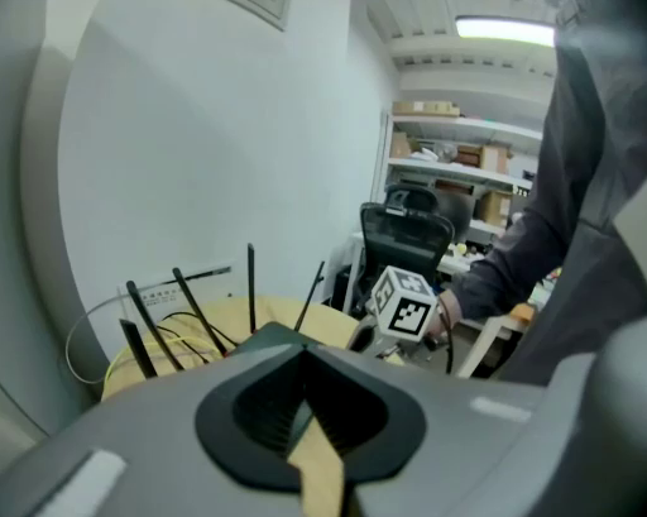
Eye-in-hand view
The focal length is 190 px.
The depth offset of the point at column 368, row 238 relative to the point at column 340, row 336 is 646 mm.
Comparing how far the point at column 250, row 295 and the point at column 426, row 364 are from the camera, the nearer is the point at column 250, row 295.
Of the point at column 154, row 171 and the point at column 308, row 143, the one with the larger depth is the point at column 308, row 143.
